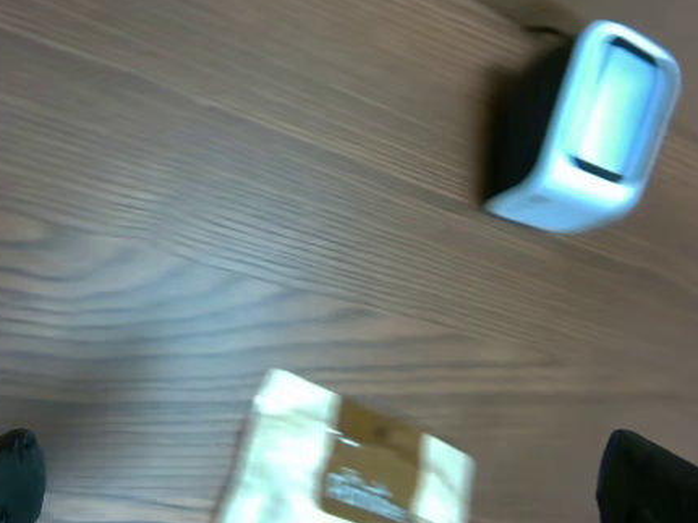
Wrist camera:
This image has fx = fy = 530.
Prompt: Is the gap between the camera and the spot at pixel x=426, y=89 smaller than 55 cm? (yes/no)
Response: Yes

